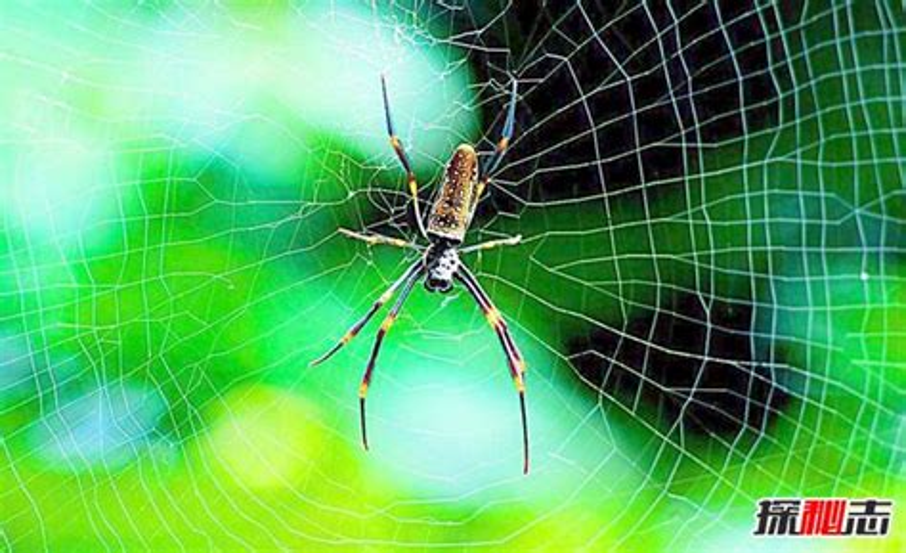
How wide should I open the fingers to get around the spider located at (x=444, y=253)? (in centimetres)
In reality, the spider located at (x=444, y=253) is 3.6cm wide.
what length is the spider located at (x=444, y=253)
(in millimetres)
From one end to the other, the spider located at (x=444, y=253) is roughly 80mm.
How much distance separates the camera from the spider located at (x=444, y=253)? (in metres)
From where the picture was taken, the spider located at (x=444, y=253) is about 0.304m away.
